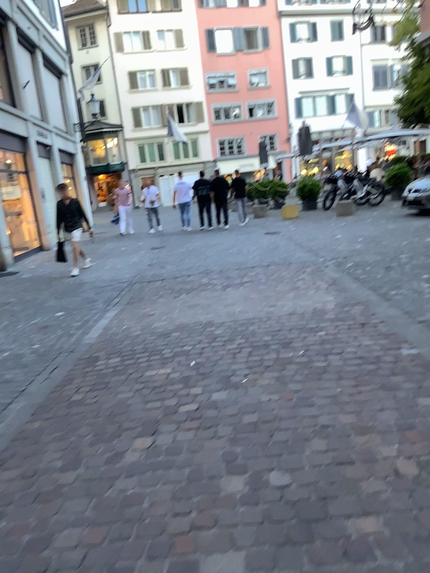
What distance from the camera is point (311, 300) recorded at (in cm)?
488

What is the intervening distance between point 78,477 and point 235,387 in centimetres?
110

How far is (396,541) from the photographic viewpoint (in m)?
1.58

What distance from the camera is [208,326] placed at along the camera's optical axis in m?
4.34

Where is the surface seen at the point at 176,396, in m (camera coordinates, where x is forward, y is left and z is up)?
(2.94, 0.23, -0.72)

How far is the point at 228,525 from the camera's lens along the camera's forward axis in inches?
68.3

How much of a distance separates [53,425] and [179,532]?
135cm

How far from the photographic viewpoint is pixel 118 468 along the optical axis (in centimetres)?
222

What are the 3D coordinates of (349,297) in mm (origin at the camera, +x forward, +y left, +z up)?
(4863, -1387, -179)

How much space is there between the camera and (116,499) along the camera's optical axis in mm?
1989

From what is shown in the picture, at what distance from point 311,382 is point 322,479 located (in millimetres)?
990

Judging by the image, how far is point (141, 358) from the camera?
12.3 ft

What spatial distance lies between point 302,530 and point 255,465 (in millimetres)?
446

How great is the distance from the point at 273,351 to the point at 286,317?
2.84 feet

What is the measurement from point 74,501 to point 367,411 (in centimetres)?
148

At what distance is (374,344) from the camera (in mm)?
3471

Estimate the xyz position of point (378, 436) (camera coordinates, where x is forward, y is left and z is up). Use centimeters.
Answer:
(221, -76, -73)

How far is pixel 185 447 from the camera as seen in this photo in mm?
2316
